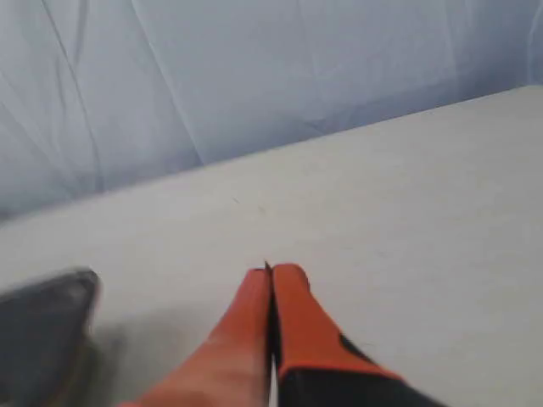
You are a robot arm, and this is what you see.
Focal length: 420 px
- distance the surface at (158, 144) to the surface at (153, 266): 330 mm.
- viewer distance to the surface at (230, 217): 557 mm.
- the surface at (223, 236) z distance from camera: 522 mm.
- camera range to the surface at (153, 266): 512 mm.
